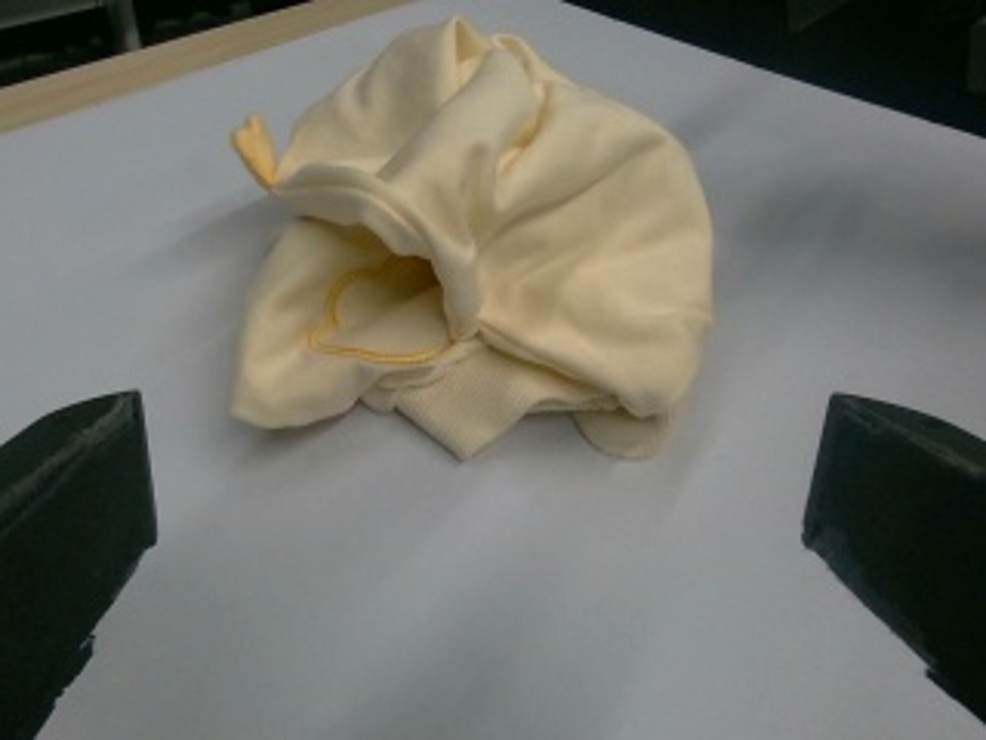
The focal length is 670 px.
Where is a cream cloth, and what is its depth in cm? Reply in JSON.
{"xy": [479, 291], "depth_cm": 20.6}
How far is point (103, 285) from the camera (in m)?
0.274
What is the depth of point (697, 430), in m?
0.246
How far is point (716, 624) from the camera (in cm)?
19.4
